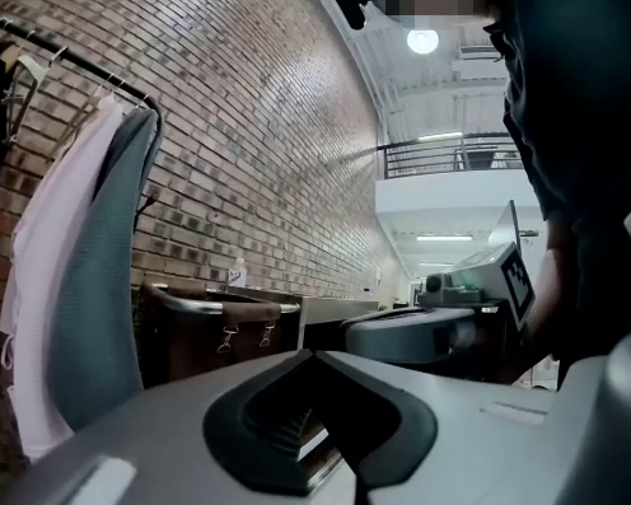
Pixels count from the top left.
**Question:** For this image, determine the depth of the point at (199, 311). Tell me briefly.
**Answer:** Its depth is about 11.7in.

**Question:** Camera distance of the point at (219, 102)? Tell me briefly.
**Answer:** 28.8in from the camera.

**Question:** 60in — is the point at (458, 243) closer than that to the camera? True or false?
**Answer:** false

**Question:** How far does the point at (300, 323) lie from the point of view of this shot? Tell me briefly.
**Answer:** Roughly 19.6in.

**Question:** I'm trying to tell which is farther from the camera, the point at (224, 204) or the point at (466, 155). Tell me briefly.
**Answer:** Farther: the point at (466, 155)

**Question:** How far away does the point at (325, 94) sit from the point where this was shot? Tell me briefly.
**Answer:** The camera is 66.5in from the point at (325, 94).

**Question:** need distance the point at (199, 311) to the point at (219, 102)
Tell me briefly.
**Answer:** Approximately 38.2in.

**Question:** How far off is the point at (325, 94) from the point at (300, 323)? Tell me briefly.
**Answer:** Looks like 86.5in.

